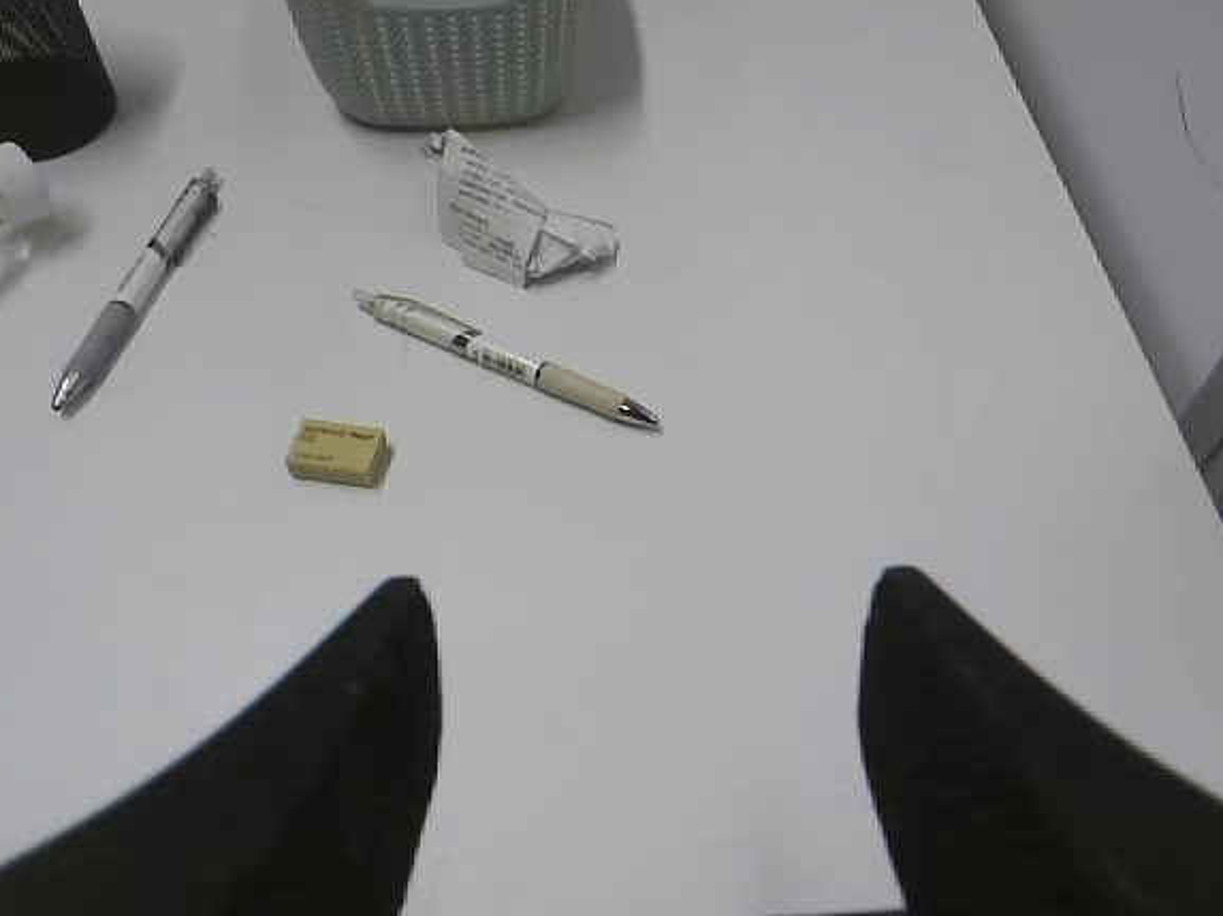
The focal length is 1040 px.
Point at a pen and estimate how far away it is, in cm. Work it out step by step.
Location: (400, 312)
Endpoints: (354, 292), (659, 426)
Size in the image = √((659 - 354)² + (426 - 292)²) = 333 px
Physical size ≈ 14.8 cm
Depth = focal length · physical size / size in the image = 1040 · 14.8 / 333 = 46.2 cm
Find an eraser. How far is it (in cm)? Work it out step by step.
Location: (334, 451)
Endpoints: (290, 447), (388, 460)
Size in the image = √((388 - 290)² + (460 - 447)²) = 99 px
Physical size ≈ 3.6 cm
Depth = focal length · physical size / size in the image = 1040 · 3.6 / 99 = 37.8 cm
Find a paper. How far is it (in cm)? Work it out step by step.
Location: (504, 231)
Endpoints: (479, 268), (526, 190)
Size in the image = √((526 - 479)² + (268 - 190)²) = 91 px
Physical size ≈ 4.1 cm
Depth = focal length · physical size / size in the image = 1040 · 4.1 / 91 = 46.9 cm
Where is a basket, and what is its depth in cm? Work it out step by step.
Location: (419, 43)
Endpoints: (304, 43), (577, 43)
Size in the image = 577 - 304 = 273 px
Physical size ≈ 12.7 cm
Depth = focal length · physical size / size in the image = 1040 · 12.7 / 273 = 48.4 cm
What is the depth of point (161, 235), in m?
0.463
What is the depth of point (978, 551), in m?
0.399
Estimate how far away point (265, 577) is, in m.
0.374
